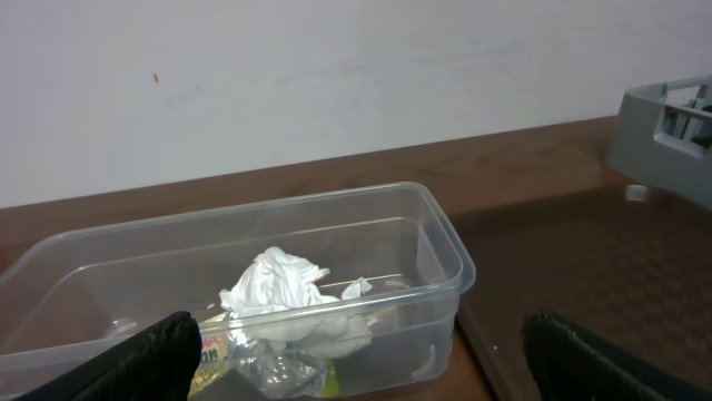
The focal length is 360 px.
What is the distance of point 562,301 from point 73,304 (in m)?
0.411

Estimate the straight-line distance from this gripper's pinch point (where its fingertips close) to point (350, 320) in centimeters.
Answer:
13.3

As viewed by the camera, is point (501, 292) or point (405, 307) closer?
point (405, 307)

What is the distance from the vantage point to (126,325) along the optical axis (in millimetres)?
330

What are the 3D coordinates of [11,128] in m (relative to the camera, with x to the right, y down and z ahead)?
(-0.515, -0.108, 0.531)

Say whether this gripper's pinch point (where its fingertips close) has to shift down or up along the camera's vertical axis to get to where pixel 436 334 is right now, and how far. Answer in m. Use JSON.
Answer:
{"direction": "down", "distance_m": 0.052}

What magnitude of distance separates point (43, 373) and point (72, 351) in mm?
23

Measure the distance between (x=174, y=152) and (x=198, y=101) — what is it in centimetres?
9.4

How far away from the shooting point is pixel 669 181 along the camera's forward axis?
0.416 m

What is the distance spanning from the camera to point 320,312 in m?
0.201

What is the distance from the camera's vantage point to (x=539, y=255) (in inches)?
14.05

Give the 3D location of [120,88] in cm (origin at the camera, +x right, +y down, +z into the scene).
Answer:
(-35.0, -16.6, 52.6)

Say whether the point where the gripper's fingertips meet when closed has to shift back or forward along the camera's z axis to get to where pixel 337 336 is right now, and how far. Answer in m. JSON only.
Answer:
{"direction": "forward", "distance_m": 0.152}

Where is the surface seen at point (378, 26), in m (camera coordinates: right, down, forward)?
(0.030, -0.260, 0.534)

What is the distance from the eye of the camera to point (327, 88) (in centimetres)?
56.6

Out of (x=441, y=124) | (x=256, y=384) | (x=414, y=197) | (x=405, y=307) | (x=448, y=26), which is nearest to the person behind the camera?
(x=405, y=307)

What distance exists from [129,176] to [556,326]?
0.662 metres

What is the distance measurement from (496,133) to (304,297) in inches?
20.47

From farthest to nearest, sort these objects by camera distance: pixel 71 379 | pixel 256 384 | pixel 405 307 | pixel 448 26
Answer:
pixel 448 26
pixel 256 384
pixel 405 307
pixel 71 379

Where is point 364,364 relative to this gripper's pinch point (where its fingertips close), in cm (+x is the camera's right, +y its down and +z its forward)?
(0.5, 7.8, 15.2)

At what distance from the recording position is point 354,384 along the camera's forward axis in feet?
0.855

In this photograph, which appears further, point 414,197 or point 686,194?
point 686,194

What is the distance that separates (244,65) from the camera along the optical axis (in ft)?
1.754

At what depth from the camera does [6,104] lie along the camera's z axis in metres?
0.515

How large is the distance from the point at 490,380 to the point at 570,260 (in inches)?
6.42

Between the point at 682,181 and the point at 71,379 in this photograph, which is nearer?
the point at 71,379

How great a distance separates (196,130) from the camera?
56.9 centimetres
